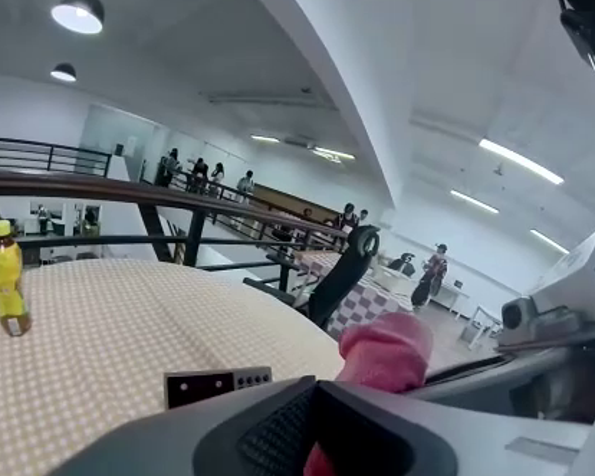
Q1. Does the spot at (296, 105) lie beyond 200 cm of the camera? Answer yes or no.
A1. Yes.

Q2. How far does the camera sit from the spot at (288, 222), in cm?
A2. 173.0

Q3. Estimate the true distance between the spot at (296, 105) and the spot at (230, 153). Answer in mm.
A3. 2642

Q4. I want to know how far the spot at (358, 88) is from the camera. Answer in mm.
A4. 1815

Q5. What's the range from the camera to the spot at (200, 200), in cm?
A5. 106.8

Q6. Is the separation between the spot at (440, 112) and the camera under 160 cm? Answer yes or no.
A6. No.

